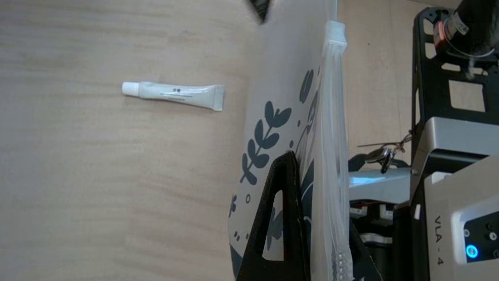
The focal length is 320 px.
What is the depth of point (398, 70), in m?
1.247
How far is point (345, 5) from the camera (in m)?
1.304
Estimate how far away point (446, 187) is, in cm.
40.1
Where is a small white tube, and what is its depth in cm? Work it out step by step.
Location: (174, 92)
Opposite edges: (122, 89), (223, 98)
Size in pixels = √((223 − 122)² + (98 − 89)²) = 101 px
True size ≈ 7.6 cm
Distance from the camera = focal length × true size ÷ size in pixels = 320 × 7.6 ÷ 101 = 24.1 cm
